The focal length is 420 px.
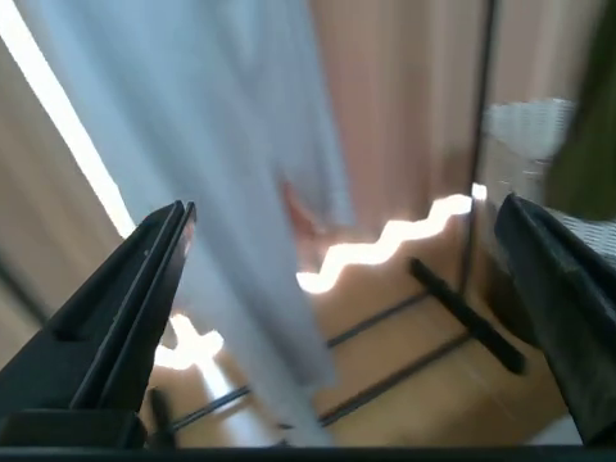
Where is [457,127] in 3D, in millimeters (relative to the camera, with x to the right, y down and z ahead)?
(400, -278, 1111)

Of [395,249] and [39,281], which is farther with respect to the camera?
[395,249]

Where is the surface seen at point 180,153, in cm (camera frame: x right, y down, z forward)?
(-10.5, -6.4, 34.5)

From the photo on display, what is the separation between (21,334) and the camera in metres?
0.891

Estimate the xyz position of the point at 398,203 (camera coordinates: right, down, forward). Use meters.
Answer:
(0.255, -0.080, 1.179)

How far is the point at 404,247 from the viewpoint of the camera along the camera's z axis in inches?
47.83

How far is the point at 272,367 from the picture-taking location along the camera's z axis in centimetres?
52.5

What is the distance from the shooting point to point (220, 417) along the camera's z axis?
0.922m

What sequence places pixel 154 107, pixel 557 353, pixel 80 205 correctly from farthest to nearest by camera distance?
pixel 80 205 > pixel 154 107 > pixel 557 353

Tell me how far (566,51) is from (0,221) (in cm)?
139.4

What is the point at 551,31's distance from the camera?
1.060 m

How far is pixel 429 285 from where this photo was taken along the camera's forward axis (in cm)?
109.3

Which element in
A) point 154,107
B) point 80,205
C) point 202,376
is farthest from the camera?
point 202,376

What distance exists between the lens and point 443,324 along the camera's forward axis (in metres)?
1.011

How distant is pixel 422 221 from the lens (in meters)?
1.261

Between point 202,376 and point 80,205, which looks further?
point 202,376

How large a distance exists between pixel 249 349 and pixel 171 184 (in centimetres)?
23.2

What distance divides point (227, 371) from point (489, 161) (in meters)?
0.754

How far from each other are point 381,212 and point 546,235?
3.489ft

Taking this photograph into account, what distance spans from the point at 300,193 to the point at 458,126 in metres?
0.591

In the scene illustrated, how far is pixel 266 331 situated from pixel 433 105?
2.545 feet

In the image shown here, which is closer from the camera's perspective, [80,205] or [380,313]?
[80,205]

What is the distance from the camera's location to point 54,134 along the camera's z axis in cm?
68.5
